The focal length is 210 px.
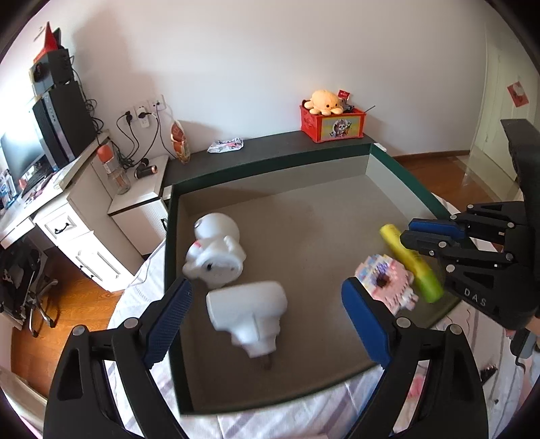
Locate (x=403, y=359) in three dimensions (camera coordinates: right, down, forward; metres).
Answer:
(0.046, 0.046, 0.046)

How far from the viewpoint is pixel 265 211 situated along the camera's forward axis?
10.00 inches

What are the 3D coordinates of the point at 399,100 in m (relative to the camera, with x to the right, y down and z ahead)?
(1.002, -0.910, 1.119)

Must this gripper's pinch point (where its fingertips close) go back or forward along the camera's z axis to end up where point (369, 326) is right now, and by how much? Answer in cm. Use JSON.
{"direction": "back", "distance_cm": 5.8}

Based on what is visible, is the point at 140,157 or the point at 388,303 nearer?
the point at 388,303

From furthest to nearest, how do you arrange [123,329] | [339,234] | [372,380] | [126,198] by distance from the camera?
[126,198], [339,234], [372,380], [123,329]

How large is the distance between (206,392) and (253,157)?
3.118ft

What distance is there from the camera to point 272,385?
0.410ft

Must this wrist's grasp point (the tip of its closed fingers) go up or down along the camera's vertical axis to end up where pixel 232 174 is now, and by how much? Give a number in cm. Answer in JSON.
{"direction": "up", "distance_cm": 9.1}

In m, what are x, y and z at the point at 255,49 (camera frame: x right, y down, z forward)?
(-0.049, -0.864, 0.774)

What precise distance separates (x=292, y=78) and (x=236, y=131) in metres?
0.437

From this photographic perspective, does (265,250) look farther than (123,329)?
Yes

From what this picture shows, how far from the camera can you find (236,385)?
0.413 ft

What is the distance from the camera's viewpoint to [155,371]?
133 mm

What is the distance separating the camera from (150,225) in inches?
35.11

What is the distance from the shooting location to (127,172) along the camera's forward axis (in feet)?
3.162

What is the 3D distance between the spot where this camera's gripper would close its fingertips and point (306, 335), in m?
0.071

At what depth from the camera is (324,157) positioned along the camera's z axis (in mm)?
255

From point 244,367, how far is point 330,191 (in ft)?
0.764

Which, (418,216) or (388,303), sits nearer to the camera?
(388,303)

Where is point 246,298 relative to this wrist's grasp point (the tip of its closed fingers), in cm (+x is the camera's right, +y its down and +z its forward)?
(-1.2, 1.6, 0.3)

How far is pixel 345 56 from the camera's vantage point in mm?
864

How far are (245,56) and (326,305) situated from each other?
110.8 cm

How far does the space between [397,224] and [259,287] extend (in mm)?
191

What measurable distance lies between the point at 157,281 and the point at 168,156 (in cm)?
102.4

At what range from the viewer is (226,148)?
3.379 ft

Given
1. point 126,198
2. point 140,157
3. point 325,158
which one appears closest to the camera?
point 325,158
